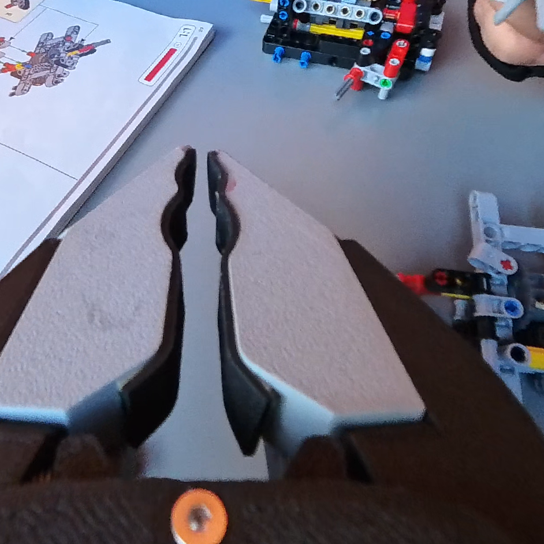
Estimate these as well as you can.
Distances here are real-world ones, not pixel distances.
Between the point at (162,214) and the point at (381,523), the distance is 6.7 cm.
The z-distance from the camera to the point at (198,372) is 19.0 cm.
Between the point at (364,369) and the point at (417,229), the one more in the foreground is the point at (364,369).
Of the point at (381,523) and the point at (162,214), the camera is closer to the point at (381,523).
